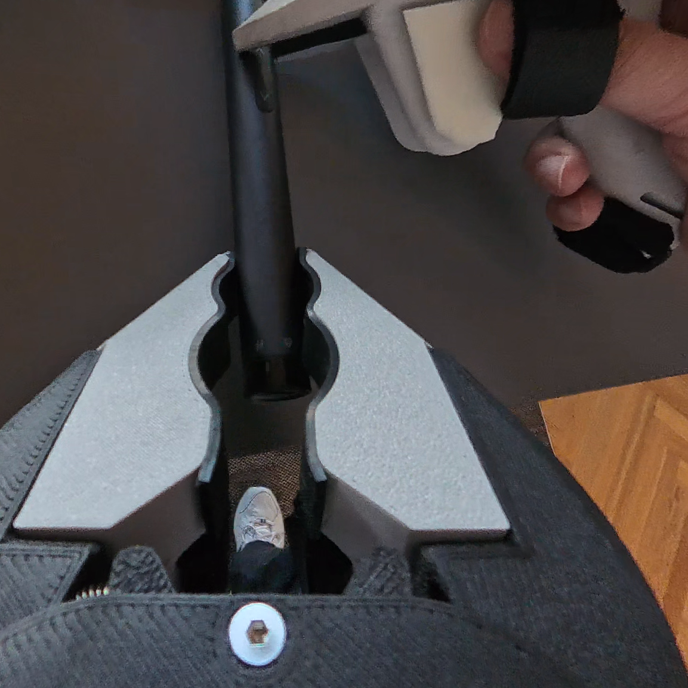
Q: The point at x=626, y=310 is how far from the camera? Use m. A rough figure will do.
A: 0.22
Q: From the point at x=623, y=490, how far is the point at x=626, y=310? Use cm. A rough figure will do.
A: 162
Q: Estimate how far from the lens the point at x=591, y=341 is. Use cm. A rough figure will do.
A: 21
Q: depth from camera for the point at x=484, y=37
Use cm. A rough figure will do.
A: 13
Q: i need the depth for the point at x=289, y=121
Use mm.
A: 169
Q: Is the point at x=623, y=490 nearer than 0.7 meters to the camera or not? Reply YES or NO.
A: NO
